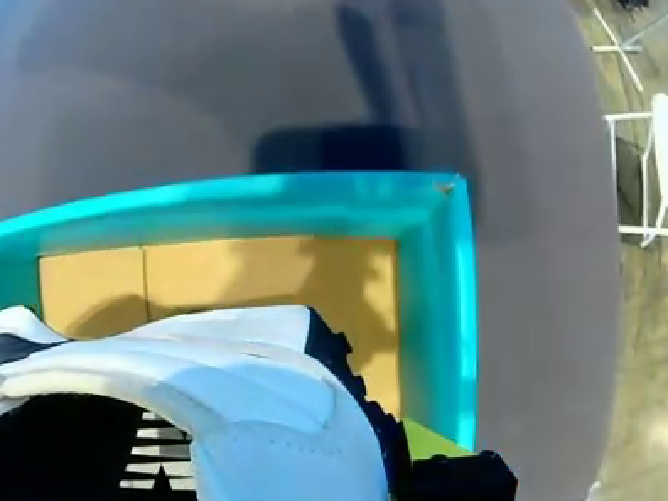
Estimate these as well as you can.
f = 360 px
Of the shoebox @ (x=451, y=311) and the spot at pixel (x=587, y=81), the one with the larger depth is the spot at pixel (x=587, y=81).
Between the spot at pixel (x=655, y=323) and the spot at pixel (x=338, y=118), the one closer to the camera is the spot at pixel (x=338, y=118).
The distance between the lens and the spot at pixel (x=469, y=395) is 5 inches.
The camera is separated from the spot at pixel (x=157, y=90) by 11 inches.
The depth at the spot at pixel (x=139, y=373) is 3 inches.
